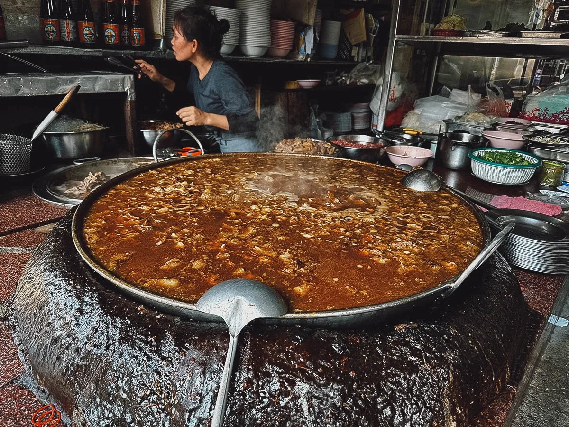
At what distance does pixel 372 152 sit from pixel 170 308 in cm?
251

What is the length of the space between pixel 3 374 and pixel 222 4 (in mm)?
4464

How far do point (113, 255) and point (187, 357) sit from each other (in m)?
0.50

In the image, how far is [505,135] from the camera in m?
3.88

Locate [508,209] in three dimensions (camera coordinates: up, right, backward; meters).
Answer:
(0.02, 1.31, -2.18)

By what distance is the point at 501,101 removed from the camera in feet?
16.9

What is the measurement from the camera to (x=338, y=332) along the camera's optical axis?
1082mm

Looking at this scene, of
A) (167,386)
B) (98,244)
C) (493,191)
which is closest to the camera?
(167,386)

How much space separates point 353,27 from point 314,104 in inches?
55.6

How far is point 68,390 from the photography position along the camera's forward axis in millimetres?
1108

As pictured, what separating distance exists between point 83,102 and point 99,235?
9.58 ft

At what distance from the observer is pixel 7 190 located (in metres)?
2.68

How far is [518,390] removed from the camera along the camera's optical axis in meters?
1.33

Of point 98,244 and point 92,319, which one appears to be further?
point 98,244

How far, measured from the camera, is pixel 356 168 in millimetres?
2488

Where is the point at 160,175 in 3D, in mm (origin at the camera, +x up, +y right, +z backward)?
(215, -700, -2111)

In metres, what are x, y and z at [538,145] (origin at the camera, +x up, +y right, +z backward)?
(0.65, 2.44, -3.59)

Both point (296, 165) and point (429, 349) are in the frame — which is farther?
point (296, 165)

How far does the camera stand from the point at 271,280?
1.22 metres

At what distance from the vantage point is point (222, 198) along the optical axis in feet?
6.06

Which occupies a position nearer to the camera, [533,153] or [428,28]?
[533,153]

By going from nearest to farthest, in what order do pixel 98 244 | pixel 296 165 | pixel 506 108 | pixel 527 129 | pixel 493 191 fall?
pixel 98 244, pixel 296 165, pixel 493 191, pixel 527 129, pixel 506 108

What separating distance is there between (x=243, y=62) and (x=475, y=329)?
13.3 ft
